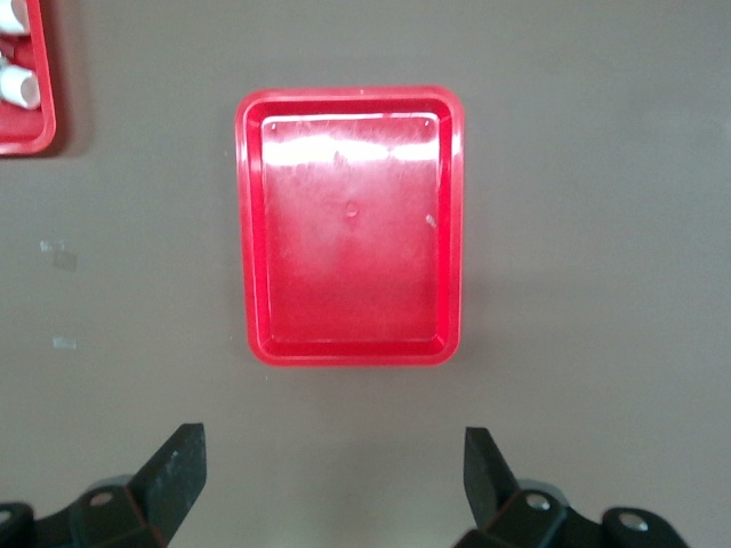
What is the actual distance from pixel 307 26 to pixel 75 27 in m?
0.280

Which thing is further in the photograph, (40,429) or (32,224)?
(40,429)

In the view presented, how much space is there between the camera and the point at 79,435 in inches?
24.24

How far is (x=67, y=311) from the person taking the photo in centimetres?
58.6

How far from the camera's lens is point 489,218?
1.809ft

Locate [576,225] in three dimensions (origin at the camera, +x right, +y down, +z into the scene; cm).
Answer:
(26.0, -6.3, 55.1)

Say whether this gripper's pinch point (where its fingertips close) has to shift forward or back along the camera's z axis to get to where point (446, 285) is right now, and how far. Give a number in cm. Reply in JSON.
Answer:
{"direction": "forward", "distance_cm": 38.6}

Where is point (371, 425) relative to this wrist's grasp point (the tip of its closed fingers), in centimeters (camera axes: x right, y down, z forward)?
(1.5, 14.4, 43.7)

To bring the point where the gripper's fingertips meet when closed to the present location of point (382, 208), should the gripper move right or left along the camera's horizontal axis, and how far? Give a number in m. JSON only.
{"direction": "right", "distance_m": 0.028}

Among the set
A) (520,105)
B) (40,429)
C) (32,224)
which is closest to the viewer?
(520,105)

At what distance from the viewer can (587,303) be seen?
0.567 m

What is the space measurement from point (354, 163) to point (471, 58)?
0.606 ft

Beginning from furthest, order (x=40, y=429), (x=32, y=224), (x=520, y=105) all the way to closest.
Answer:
(x=40, y=429) → (x=32, y=224) → (x=520, y=105)

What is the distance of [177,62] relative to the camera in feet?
1.739

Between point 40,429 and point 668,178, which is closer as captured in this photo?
point 668,178

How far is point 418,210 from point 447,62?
17.8 centimetres

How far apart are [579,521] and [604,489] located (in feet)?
2.038

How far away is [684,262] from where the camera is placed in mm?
555

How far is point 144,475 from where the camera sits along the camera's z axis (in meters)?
0.117

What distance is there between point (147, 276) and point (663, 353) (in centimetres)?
68.3

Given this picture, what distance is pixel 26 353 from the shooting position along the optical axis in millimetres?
598

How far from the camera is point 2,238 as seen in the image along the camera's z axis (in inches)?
22.51

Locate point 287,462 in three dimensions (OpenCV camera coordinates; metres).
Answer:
(-0.113, 0.261, 0.614)

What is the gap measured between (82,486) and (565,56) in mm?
862

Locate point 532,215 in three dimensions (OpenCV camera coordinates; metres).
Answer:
(0.205, -0.076, 0.550)

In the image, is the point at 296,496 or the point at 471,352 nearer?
the point at 471,352

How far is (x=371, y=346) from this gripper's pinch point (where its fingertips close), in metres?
0.408
